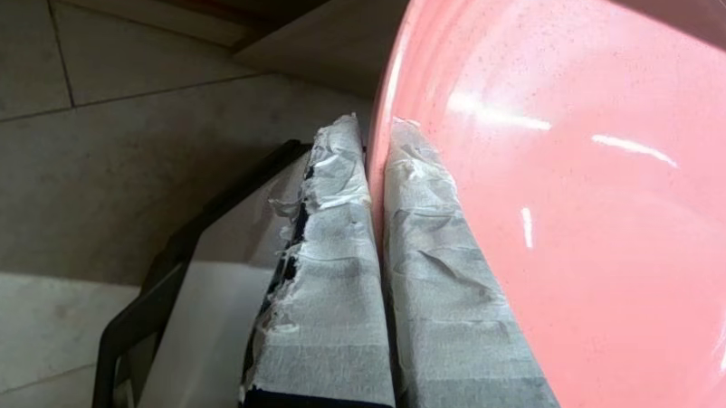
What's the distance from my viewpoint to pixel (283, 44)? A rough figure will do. 0.63 m
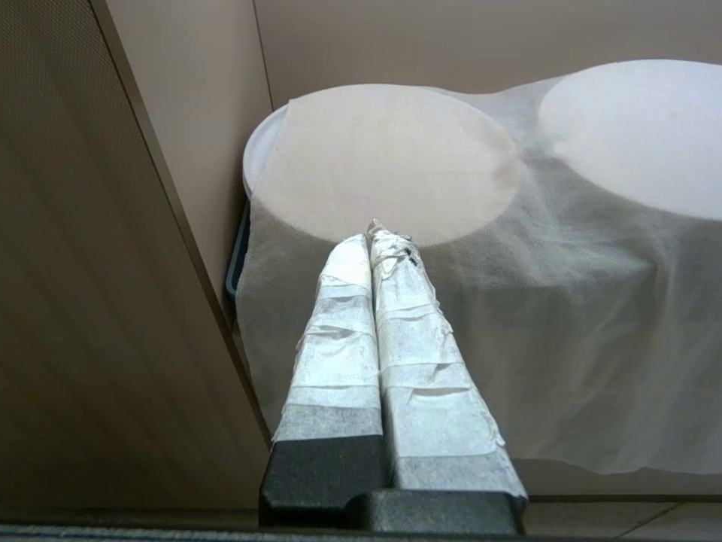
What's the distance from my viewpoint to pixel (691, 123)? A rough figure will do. 0.44 m
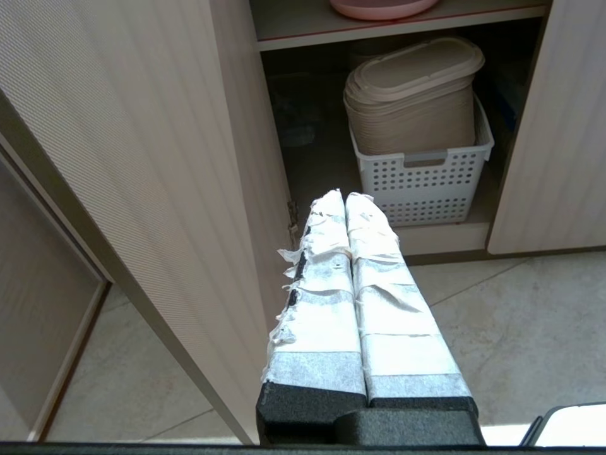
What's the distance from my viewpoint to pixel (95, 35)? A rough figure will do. 0.22 m
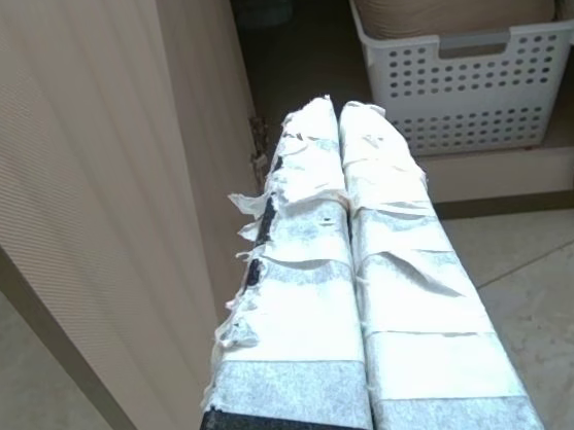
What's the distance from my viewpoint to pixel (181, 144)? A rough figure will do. 0.50 m
